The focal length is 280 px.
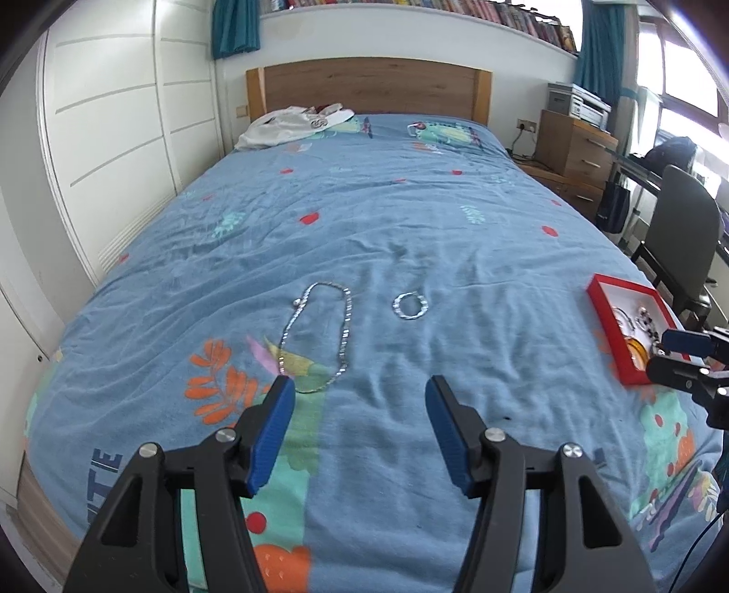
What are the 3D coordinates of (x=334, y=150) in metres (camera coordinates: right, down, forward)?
(-0.103, -0.608, 0.965)

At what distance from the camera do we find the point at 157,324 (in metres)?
0.338

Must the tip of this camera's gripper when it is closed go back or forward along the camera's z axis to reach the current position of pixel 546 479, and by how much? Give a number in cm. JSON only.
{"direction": "back", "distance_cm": 7.2}

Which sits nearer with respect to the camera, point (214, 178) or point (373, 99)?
point (214, 178)

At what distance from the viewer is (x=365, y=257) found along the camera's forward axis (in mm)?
423

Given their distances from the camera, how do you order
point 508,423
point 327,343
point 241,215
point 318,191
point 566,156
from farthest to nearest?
point 566,156, point 318,191, point 241,215, point 327,343, point 508,423

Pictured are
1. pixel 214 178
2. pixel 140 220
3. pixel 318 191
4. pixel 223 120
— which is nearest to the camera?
pixel 318 191

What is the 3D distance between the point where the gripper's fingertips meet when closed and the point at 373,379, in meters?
0.163

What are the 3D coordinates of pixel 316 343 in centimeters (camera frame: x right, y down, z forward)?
(-5.0, 4.1, 31.5)

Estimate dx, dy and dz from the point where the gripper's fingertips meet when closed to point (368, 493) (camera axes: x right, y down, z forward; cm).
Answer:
(0.7, 12.7, 7.3)

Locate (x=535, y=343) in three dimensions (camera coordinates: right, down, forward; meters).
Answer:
(0.220, 0.046, 0.302)

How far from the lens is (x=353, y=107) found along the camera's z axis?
4.643 feet

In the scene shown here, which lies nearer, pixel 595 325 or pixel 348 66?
pixel 595 325

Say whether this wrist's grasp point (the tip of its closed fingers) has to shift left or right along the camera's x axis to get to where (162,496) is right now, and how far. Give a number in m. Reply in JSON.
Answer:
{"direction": "left", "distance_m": 0.053}

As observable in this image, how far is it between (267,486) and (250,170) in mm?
942

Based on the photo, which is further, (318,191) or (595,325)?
(318,191)

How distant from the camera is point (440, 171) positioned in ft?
2.593

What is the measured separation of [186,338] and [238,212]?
1.183ft

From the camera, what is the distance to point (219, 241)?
1.564 feet

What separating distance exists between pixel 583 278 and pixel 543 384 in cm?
29.2

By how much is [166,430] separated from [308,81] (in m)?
1.868

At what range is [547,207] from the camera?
0.657 m

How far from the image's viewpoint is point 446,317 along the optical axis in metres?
0.338

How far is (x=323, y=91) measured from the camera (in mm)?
1342

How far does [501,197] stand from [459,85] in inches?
50.04

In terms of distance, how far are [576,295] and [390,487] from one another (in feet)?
1.362

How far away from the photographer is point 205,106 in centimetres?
124.6
